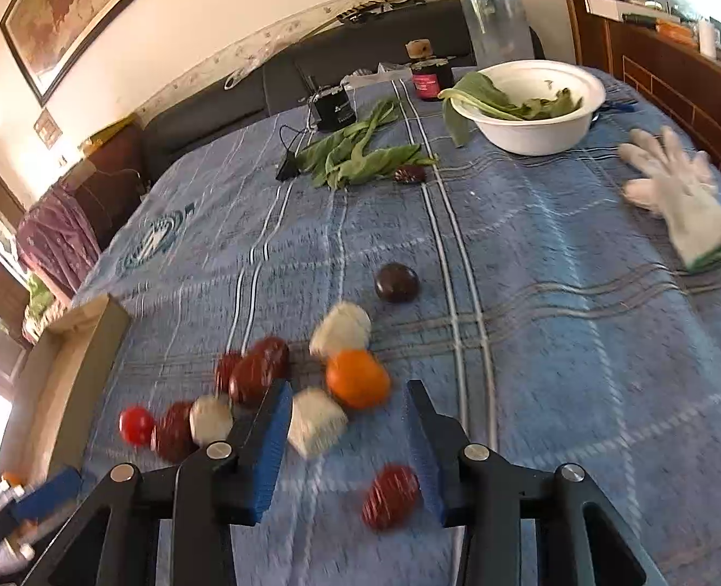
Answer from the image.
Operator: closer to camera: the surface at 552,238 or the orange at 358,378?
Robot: the orange at 358,378
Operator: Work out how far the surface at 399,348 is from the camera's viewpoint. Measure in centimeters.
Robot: 18.2cm
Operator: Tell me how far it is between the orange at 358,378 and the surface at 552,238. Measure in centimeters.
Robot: 14.9cm
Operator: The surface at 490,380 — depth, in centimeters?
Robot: 15.1cm
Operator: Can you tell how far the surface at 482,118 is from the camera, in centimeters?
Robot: 23.3cm
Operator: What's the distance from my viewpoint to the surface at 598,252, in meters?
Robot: 0.170m
